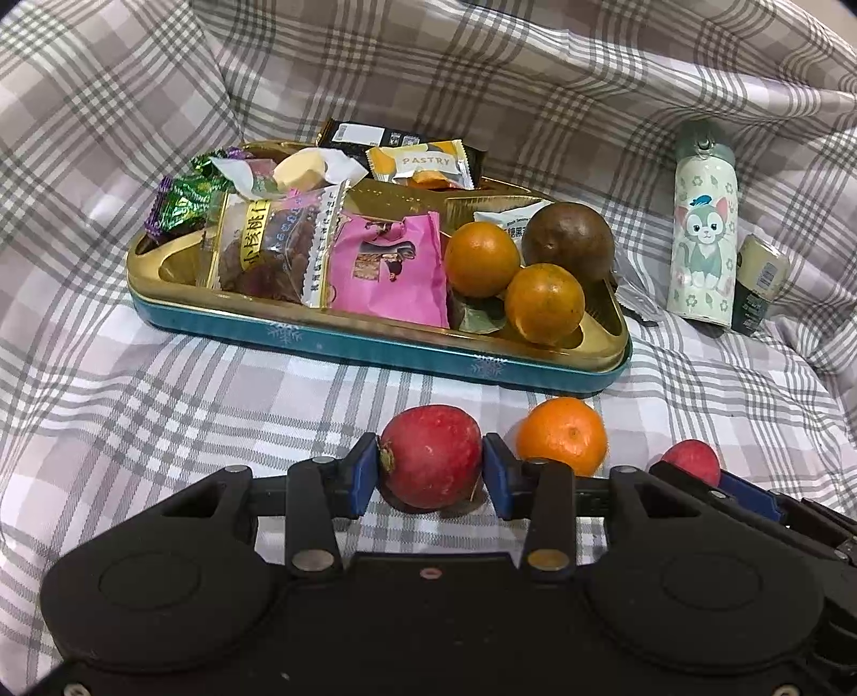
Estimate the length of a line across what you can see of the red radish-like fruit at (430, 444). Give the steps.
Physical size ≈ 3.9 cm
Edges: (430, 405), (432, 512)
Size in the image = √((432 − 430)² + (512 − 405)²) = 107 px
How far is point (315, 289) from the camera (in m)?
0.18
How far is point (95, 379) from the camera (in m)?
0.15
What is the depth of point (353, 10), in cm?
21.5
